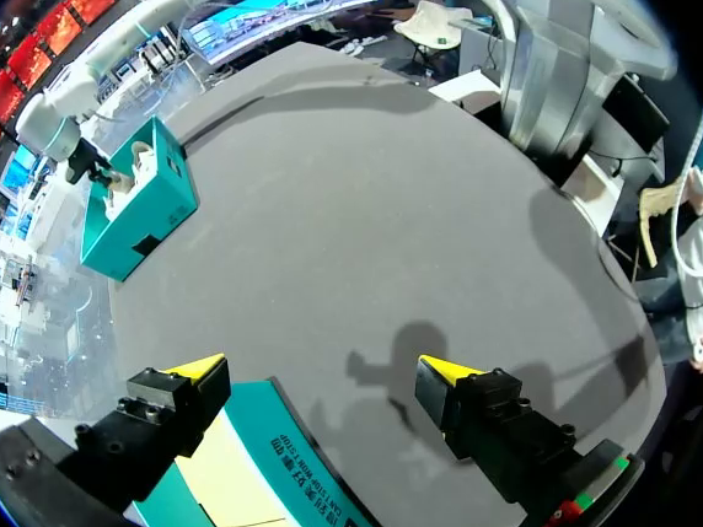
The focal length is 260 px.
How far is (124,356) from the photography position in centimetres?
39.3

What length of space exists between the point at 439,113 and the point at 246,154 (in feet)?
1.454

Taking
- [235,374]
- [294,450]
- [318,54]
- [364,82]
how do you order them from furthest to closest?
[318,54]
[364,82]
[235,374]
[294,450]

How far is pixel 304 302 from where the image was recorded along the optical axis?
1.248 feet

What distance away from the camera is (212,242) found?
450mm

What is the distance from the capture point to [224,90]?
27.59 inches

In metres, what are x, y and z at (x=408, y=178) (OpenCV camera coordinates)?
(0.100, -0.147, 0.429)

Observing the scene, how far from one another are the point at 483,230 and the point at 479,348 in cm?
18.1

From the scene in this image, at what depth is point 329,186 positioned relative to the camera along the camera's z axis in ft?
1.475

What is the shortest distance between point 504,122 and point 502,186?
21.03 inches

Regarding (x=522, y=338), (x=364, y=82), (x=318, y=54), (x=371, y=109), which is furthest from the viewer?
(x=318, y=54)

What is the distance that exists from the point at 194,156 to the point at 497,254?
73.5 cm

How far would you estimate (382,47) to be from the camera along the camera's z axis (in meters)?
1.992

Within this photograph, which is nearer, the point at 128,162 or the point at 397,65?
the point at 128,162

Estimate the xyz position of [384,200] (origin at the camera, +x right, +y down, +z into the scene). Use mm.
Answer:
(54, -103, 421)

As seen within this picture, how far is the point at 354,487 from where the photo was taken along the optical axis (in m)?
0.268

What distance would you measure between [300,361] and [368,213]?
25.3 centimetres

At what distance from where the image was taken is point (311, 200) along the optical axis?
44.5 cm

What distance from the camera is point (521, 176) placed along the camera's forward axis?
397 millimetres

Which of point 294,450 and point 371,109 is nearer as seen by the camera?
point 294,450

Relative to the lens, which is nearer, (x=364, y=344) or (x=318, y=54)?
(x=364, y=344)

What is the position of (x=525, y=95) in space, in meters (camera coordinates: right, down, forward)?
(0.510, -0.481, 0.503)

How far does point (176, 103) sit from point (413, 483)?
413.0 centimetres
